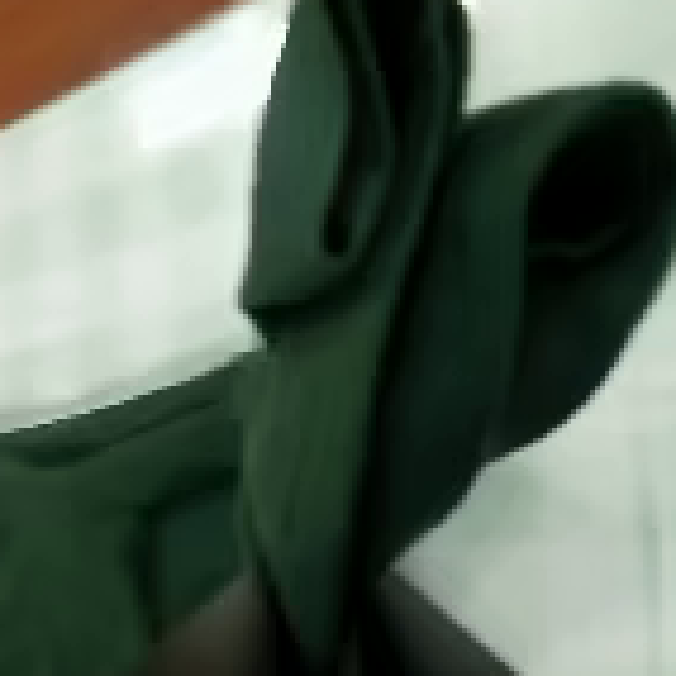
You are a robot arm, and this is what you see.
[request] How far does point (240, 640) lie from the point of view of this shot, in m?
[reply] 0.15m
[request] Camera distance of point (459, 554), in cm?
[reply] 40cm
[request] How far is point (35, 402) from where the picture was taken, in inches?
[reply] 23in
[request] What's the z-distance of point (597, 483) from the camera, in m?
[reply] 0.37m
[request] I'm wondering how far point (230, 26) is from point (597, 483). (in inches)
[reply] 11in
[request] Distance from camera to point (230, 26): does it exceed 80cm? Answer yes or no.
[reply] no
